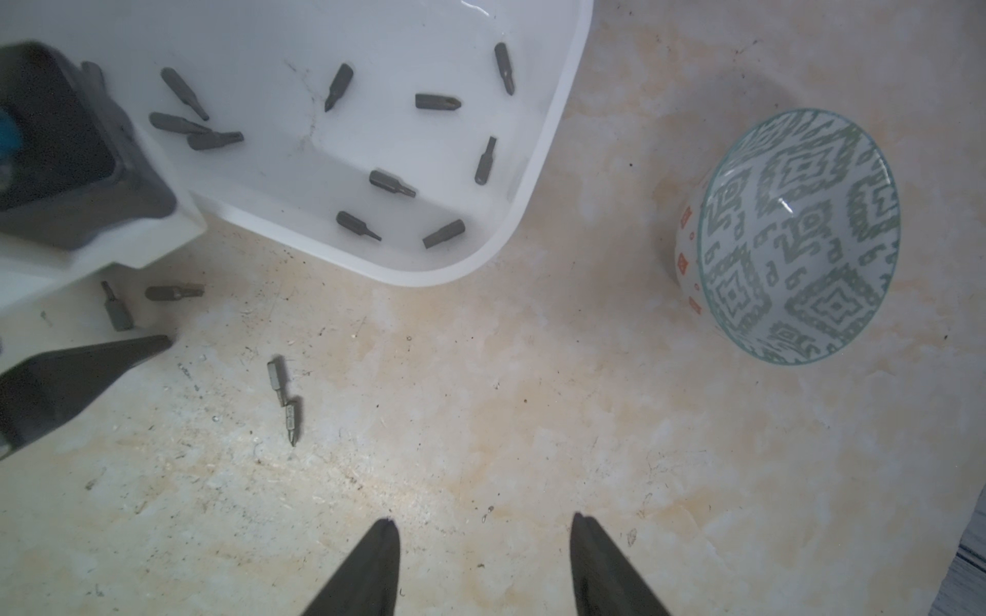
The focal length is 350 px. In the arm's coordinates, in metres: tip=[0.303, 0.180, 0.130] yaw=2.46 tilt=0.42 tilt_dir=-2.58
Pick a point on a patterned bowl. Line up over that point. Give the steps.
Patterned bowl: at (789, 229)
Going straight down, the gripper lands at: (462, 396)
Gap right in the picture: about 0.204 m
Gap up in the picture: about 0.097 m
Picture right, in the arm's axes = (cos(yaw), sin(yaw)) = (cos(2.46), sin(2.46)) = (-0.777, 0.630)
Picture up, in the arm's axes = (-sin(yaw), cos(yaw)) = (-0.630, -0.777)
Move = gap right * picture right + gap up * picture up = 0.204 * (-0.777, 0.630) + 0.097 * (-0.630, -0.777) = (-0.220, 0.053) m
Goal = tip + move = (0.303, 0.180) + (-0.220, 0.053) = (0.083, 0.233) m
Length of the move = sqrt((-0.220)^2 + 0.053^2) = 0.226 m
Lined up before moving (within 0.02 m)? 0.226 >= 0.02, so no
